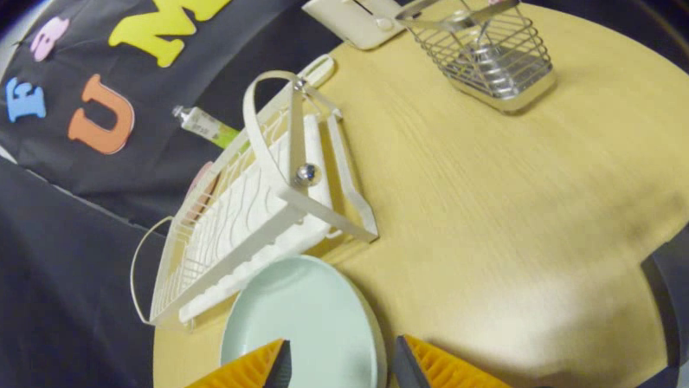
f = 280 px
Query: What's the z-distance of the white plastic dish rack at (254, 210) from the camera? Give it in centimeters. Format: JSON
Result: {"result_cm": 35.7}
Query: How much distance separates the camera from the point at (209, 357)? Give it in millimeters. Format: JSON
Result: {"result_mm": 281}
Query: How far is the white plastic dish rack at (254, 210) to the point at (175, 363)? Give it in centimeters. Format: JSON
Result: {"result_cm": 38.0}
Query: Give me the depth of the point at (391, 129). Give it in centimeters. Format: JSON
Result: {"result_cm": 27.7}
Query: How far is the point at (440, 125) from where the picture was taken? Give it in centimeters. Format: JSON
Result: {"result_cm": 23.4}
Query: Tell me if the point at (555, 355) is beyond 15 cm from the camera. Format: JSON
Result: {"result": false}
